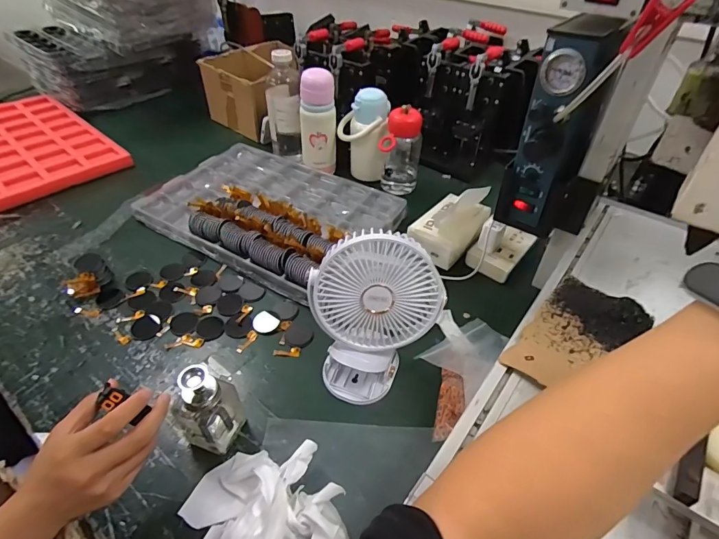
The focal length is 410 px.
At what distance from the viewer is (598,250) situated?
0.526 m

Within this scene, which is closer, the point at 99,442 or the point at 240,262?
the point at 99,442

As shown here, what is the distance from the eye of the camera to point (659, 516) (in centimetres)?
30.3

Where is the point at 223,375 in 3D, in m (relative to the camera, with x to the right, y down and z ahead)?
(-0.184, 0.143, 0.552)

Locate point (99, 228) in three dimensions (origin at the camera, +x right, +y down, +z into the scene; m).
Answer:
(-0.499, -0.078, 0.783)

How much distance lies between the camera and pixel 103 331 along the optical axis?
608 mm

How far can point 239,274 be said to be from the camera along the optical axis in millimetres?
685

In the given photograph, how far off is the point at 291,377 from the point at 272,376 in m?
0.025

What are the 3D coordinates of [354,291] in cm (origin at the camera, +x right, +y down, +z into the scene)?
(-0.6, 2.7, 49.9)

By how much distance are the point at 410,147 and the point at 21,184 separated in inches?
33.86

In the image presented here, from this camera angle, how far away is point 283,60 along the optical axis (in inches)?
32.66

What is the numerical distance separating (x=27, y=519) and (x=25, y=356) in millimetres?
324

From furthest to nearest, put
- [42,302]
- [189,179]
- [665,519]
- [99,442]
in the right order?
[189,179] → [42,302] → [99,442] → [665,519]

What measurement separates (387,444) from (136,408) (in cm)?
28.4

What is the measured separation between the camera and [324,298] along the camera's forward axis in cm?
48.9

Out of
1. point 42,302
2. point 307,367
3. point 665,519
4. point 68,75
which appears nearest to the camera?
point 665,519

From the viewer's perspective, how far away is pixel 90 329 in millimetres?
611

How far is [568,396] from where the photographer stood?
23.5cm

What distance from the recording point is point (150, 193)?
2.763ft

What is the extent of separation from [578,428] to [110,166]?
3.397ft

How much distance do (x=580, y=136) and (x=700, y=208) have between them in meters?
0.224

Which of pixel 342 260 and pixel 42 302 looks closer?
pixel 342 260

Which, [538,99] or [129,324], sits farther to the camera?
[129,324]
